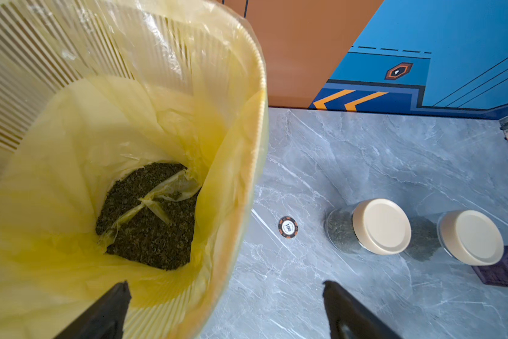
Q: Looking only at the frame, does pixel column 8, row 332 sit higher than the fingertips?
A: no
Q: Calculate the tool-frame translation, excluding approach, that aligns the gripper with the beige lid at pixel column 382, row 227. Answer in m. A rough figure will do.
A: 0.24 metres right, 0.12 metres down
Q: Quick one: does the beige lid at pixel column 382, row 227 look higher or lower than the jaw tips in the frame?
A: higher
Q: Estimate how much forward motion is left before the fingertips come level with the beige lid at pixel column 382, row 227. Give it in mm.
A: roughly 188 millimetres
